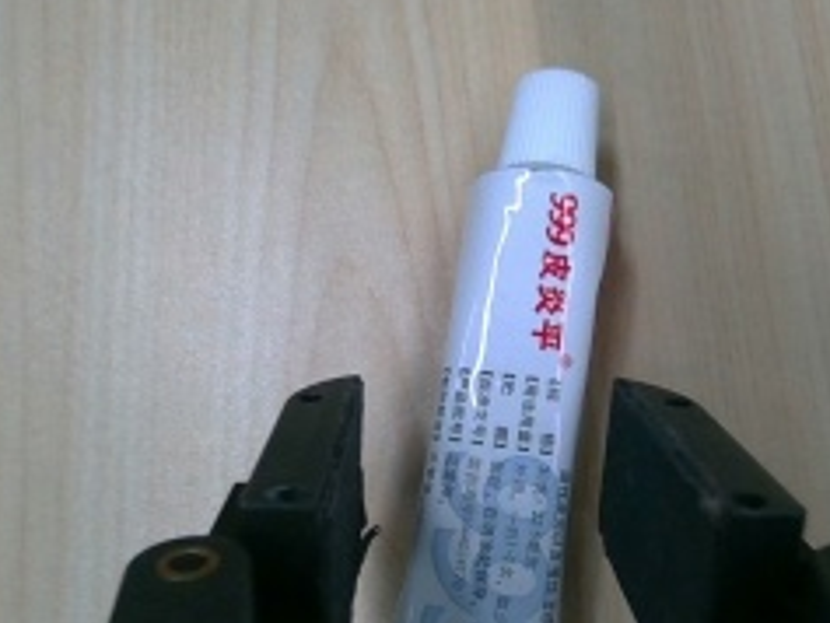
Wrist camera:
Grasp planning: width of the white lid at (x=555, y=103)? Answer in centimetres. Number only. 1.2
